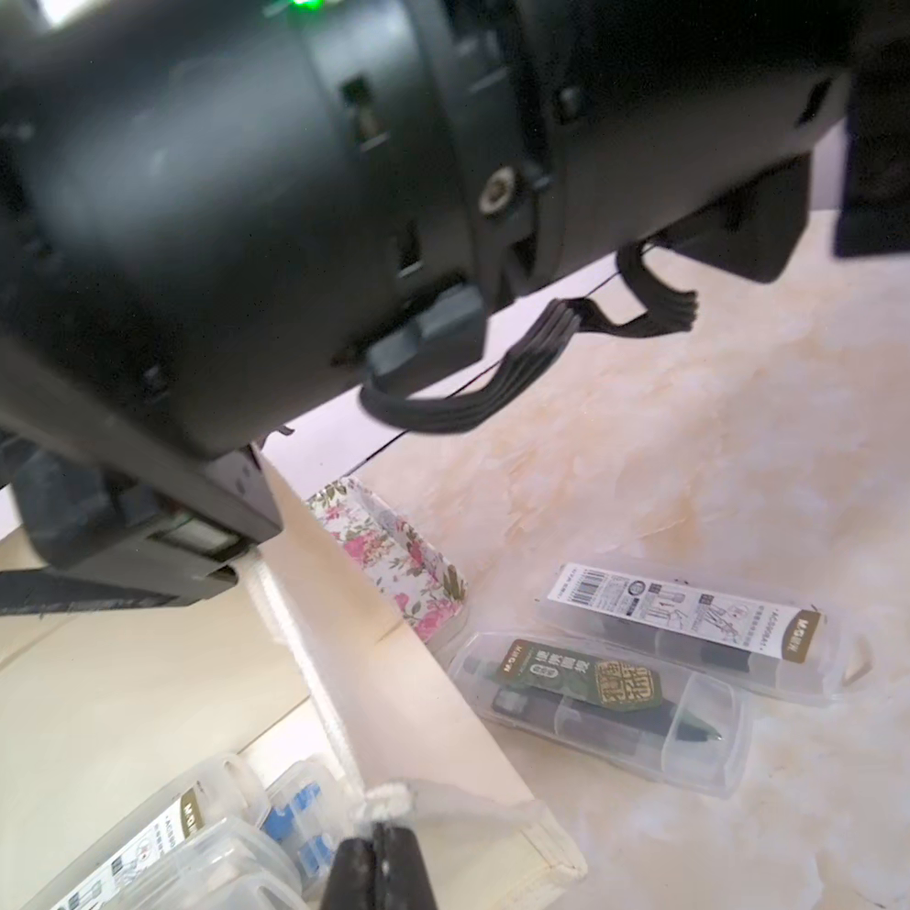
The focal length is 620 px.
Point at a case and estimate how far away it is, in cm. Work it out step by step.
Location: (619, 704)
Edge pixels: (585, 751), (621, 647)
Size in pixels = sqrt((621 - 585)**2 + (751 - 647)**2) = 110 px
Physical size ~ 4.3 cm
Distance = focal length * physical size / size in pixels = 620 * 4.3 / 110 = 24.2 cm
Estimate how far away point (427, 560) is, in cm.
38.5
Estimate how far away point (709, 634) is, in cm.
24.1
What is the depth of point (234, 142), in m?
0.064
